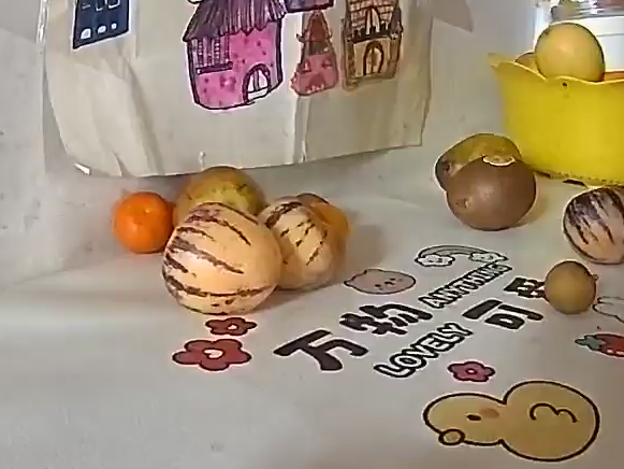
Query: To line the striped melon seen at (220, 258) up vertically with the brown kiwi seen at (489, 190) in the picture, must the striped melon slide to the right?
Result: yes
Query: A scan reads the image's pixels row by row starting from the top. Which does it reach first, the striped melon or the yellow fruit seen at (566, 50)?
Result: the yellow fruit
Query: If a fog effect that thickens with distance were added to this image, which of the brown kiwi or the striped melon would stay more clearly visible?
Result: the striped melon
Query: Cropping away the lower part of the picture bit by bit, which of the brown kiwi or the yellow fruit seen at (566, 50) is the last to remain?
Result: the yellow fruit
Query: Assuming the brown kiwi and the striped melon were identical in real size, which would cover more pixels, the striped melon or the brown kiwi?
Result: the striped melon
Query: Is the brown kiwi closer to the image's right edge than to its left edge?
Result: yes
